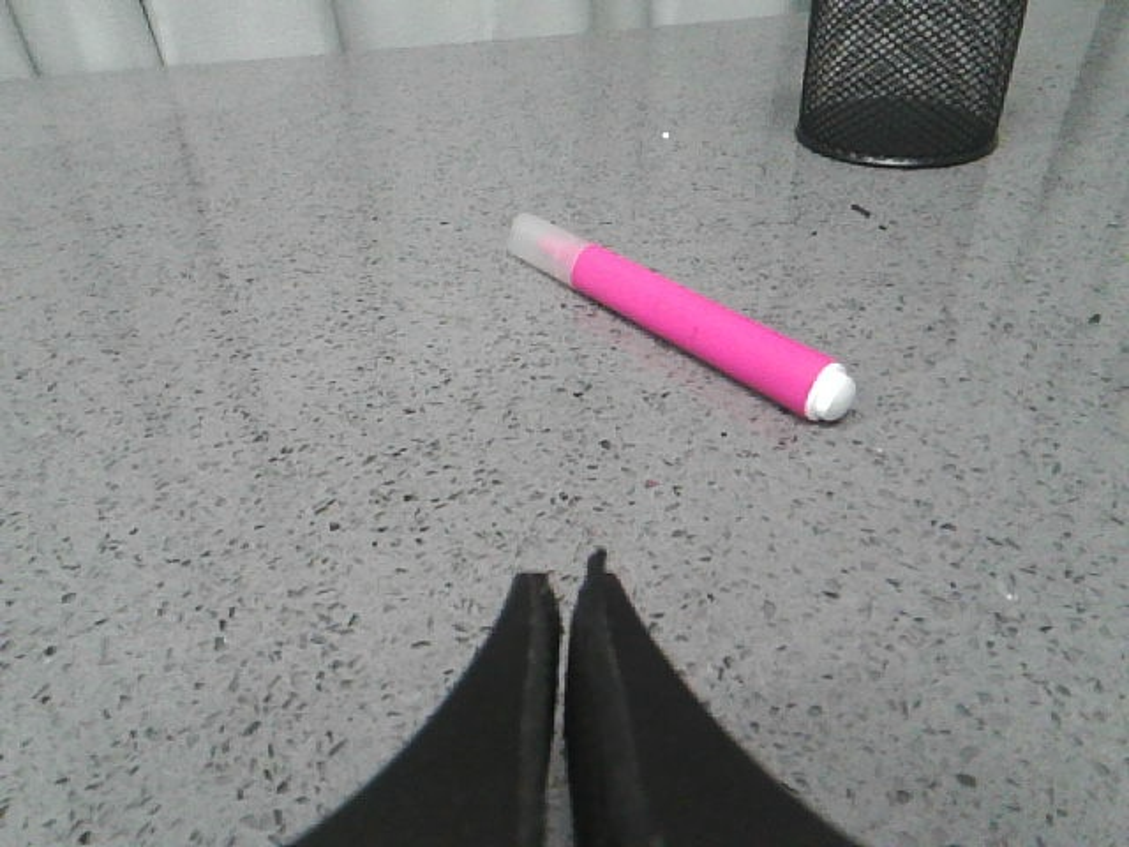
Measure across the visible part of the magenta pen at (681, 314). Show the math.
Actual size ≈ 1.6 cm
Edges: (668, 342), (692, 292)
Size in pixels = √((692 - 668)² + (342 - 292)²) = 55 px
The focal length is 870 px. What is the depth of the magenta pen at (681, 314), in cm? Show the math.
Depth = focal length × actual size / size in pixels = 870 × 1.6 / 55 = 25.3 cm
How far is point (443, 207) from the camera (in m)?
0.344
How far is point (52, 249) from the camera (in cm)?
32.6
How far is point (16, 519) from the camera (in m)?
0.203
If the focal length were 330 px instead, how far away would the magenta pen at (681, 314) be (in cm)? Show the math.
Depth = focal length × actual size / size in pixels = 330 × 1.6 / 55 = 9.6 cm
